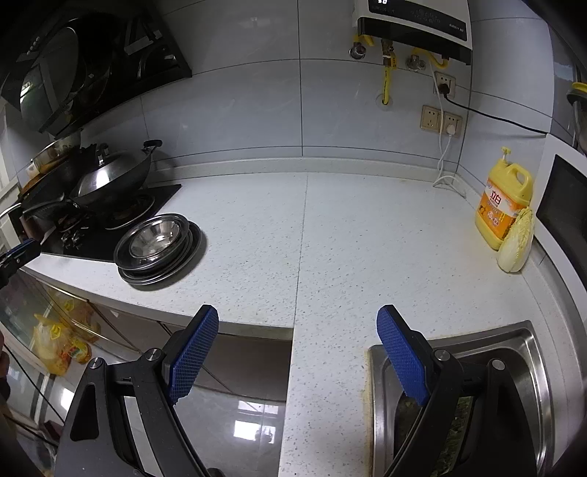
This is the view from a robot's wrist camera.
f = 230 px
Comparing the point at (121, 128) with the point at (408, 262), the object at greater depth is the point at (121, 128).
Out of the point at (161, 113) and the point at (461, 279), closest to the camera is the point at (461, 279).
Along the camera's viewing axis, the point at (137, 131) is 647 mm out.
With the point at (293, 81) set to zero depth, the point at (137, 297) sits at -199 mm.
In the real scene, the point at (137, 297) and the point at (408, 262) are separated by 526 mm, point to point.
